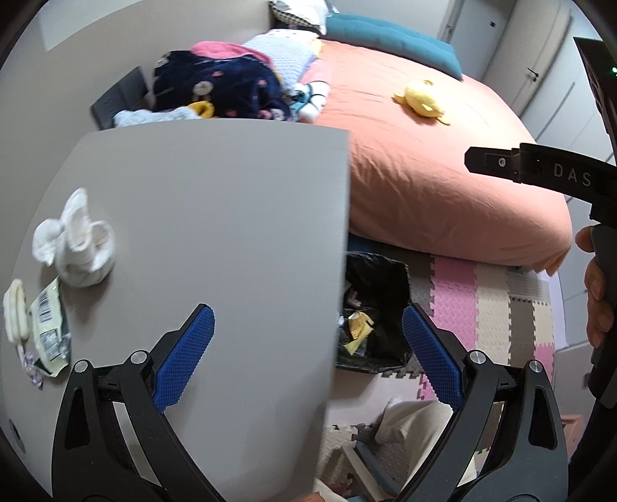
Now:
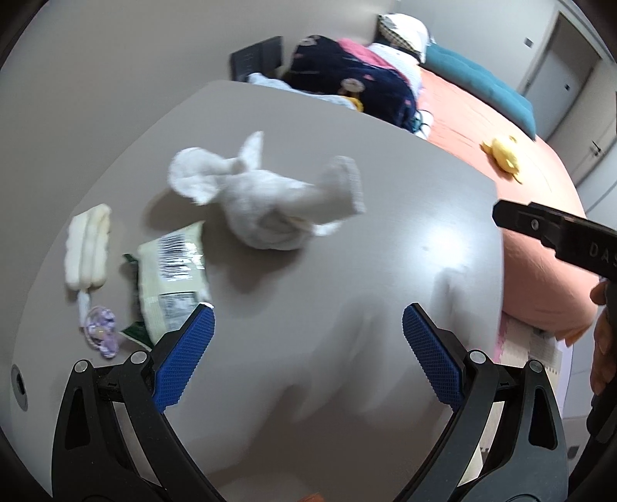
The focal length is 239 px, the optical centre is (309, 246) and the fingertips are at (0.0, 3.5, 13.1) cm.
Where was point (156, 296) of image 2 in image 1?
[39, 336]
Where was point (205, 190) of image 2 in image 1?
[51, 253]
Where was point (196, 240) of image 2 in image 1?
[54, 291]
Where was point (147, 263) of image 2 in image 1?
[34, 315]
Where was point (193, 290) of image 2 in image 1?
[55, 328]
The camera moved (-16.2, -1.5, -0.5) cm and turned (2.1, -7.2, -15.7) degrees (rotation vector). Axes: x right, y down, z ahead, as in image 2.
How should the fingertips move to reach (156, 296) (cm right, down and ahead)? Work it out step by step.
Same point in image 1: (39, 336)
Lens distortion: too large to triangulate
Depth by eye ≈ 13.1 cm
Right of the camera ≈ -10.1 cm
Down from the camera ≈ 3.3 cm
From the fingertips = (right, down, depth) − fingertips = (-10.1, 3.3, 13.1) − (0.0, 3.5, 13.1) = (-10.1, -0.2, 0.0) cm
Would the fingertips close on that exact spot? no
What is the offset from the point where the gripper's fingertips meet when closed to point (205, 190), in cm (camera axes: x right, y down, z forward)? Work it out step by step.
Same point in image 1: (51, 253)
Lens distortion: too large to triangulate
Depth by eye ≈ 17.2 cm
Right of the camera ≈ -8.3 cm
Down from the camera ≈ -4.5 cm
From the fingertips = (right, down, depth) − fingertips = (-8.3, -4.5, 17.2) − (0.0, 3.5, 13.1) = (-8.3, -8.0, 4.1) cm
Would the fingertips close on that exact spot? no
